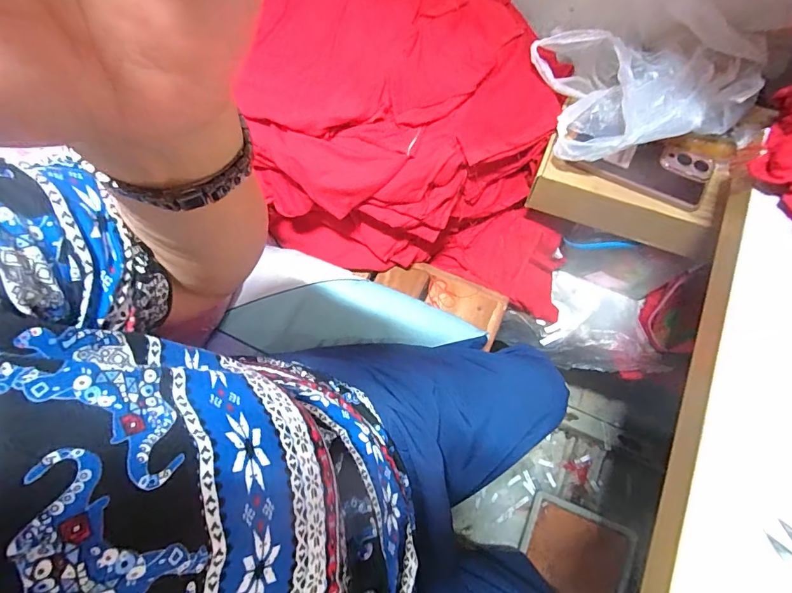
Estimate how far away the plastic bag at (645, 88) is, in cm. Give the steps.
Edges: (557, 116), (761, 72)
Real span: about 24.8 cm
Span in pixels = sqrt((761 - 557)^2 + (116 - 72)^2) = 209 px
Focal length: about 420 px
Depth = focal length * real span / span in pixels = 420 * 24.8 / 209 = 49.8 cm
